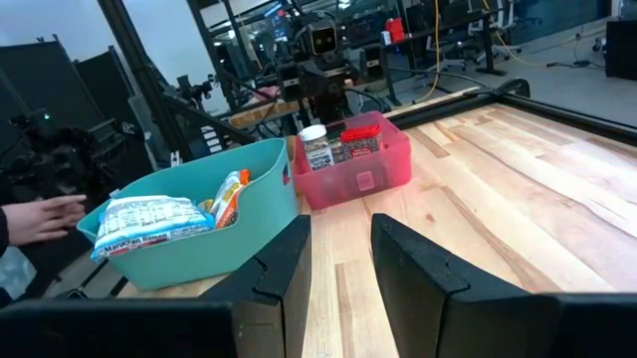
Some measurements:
### In the photo, does the jar located at x=313, y=135 appear to the left of the hand? Return a boolean.
True

### Tool tip moves 20 cm along its heading. Still short of the jar located at x=313, y=135 afterwards? Return a boolean.
True

